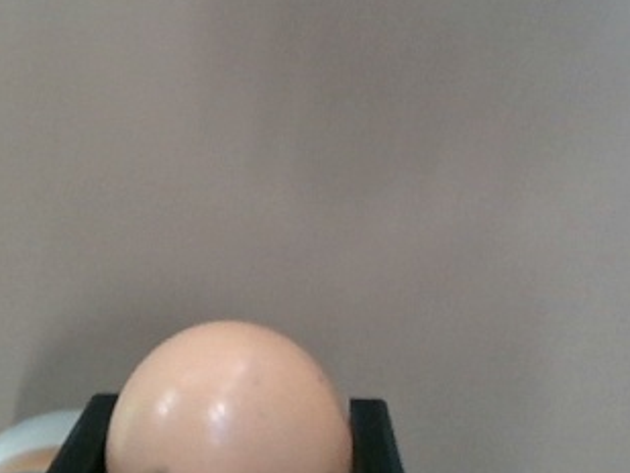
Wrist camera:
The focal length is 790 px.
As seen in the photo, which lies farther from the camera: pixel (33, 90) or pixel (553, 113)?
pixel (33, 90)

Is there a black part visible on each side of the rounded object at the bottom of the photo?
Yes, there is.

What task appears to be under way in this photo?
A gripper appears to be holding an egg, possibly to move it.

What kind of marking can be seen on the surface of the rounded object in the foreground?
Small, faint dark specks

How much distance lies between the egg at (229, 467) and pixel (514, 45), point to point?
around 0.162 meters

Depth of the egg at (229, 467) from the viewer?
around 0.128 meters

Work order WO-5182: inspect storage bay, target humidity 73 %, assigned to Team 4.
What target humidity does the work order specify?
The work order specifies a target humidity of 73 %.

